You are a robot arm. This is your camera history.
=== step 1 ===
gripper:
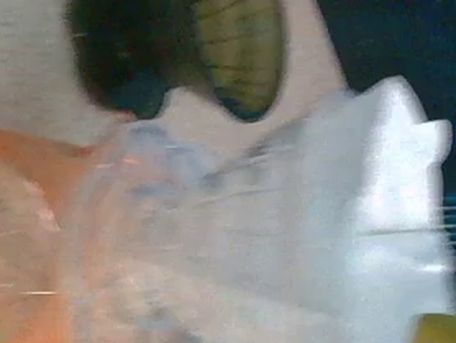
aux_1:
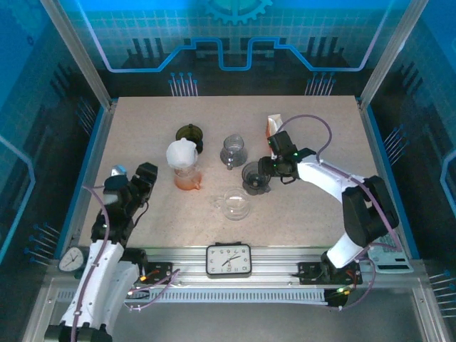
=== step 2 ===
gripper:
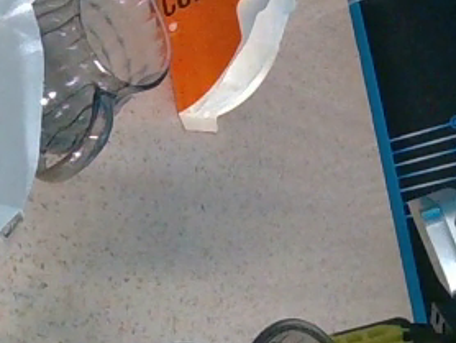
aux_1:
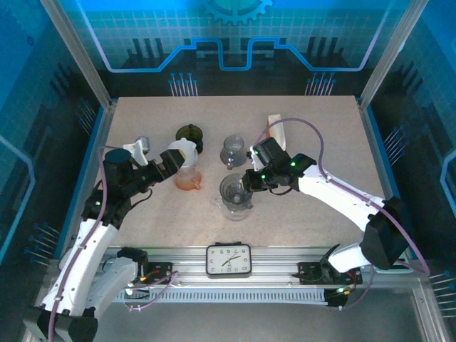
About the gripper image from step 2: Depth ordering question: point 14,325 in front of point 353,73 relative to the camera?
yep
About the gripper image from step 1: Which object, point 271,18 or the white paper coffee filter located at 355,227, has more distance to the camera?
Between point 271,18 and the white paper coffee filter located at 355,227, the one lying at greater depth is point 271,18.
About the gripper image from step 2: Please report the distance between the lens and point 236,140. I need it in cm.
Along the camera's viewing axis, point 236,140 is 60.4 cm out.
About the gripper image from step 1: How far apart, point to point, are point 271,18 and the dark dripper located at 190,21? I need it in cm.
Measured point to point, point 271,18 and the dark dripper located at 190,21 are 8.9 cm apart.
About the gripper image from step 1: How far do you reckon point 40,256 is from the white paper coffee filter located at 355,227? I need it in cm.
The segment joining point 40,256 and the white paper coffee filter located at 355,227 has a length of 19.7 cm.
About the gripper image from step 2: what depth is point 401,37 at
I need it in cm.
The camera is separated from point 401,37 by 94.4 cm.
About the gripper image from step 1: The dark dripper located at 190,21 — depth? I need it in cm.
From the lens, the dark dripper located at 190,21 is about 29.5 cm away.
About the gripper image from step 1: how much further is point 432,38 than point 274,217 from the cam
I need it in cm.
From the camera, point 432,38 is more distant than point 274,217 by 49.0 cm.
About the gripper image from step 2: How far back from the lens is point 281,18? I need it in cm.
The depth of point 281,18 is 51.2 cm.
